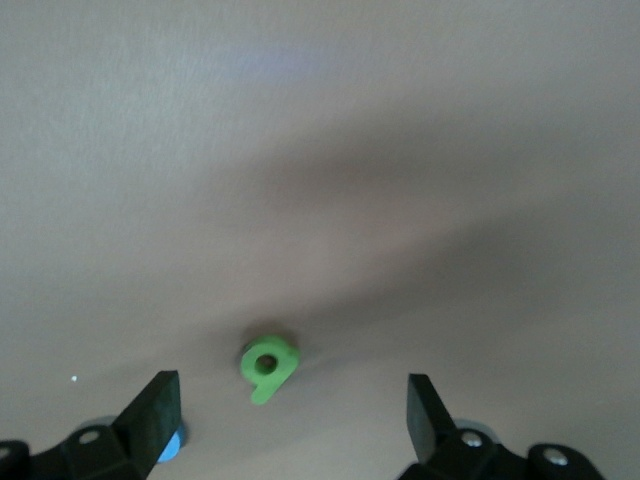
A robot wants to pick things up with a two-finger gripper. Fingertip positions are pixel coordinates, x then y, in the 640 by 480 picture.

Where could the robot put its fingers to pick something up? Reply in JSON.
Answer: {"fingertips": [[223, 338], [300, 387]]}

